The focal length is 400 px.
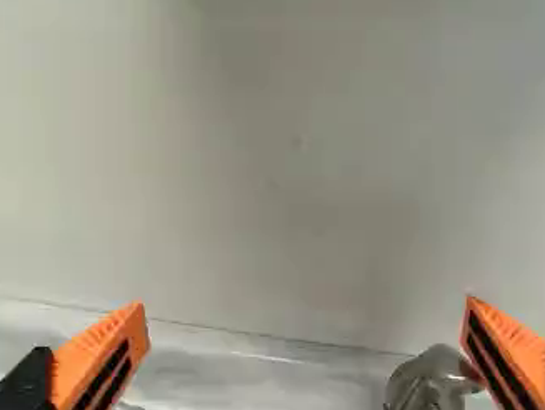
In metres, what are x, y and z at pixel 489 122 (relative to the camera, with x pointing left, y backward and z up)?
(-0.142, -0.253, 0.054)

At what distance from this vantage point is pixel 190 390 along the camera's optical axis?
0.416 meters

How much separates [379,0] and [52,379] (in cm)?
24.6

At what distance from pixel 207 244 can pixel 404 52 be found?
0.220 meters

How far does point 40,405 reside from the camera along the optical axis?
113mm

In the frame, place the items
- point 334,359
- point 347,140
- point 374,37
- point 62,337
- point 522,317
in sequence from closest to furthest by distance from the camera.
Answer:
point 374,37 → point 347,140 → point 522,317 → point 334,359 → point 62,337

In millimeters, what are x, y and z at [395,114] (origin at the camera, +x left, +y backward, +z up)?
(-83, -265, 61)

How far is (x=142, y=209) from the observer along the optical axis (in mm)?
353

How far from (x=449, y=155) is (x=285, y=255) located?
0.155 meters

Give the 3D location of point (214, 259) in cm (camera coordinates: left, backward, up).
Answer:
(5.3, -36.2, -5.0)

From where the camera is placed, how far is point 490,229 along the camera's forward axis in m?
0.289

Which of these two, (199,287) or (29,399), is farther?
(199,287)

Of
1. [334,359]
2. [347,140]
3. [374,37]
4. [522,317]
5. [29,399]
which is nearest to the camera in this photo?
[29,399]

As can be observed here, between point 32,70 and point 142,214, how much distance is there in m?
0.134

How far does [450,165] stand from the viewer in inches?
10.74

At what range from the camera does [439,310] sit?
33.5cm

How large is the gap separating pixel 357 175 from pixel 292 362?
0.198m

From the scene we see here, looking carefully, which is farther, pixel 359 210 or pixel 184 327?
pixel 184 327

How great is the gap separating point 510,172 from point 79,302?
425 millimetres

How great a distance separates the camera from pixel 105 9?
0.910 ft

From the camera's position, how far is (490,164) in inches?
10.46

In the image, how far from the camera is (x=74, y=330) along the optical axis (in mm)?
418

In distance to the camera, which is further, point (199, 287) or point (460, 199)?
point (199, 287)
